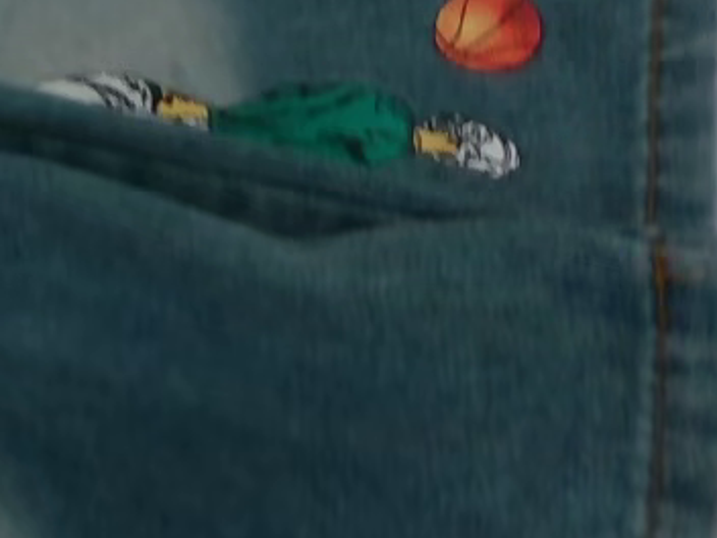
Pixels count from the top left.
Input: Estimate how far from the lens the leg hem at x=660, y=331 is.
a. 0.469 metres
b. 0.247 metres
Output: b
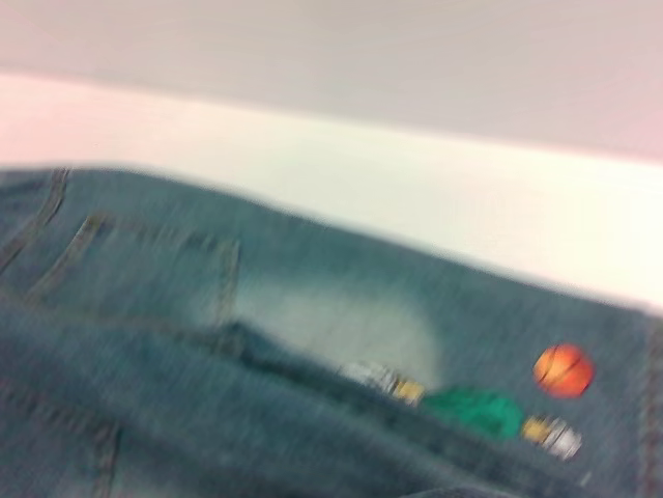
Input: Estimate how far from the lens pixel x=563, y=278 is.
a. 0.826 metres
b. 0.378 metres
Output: b
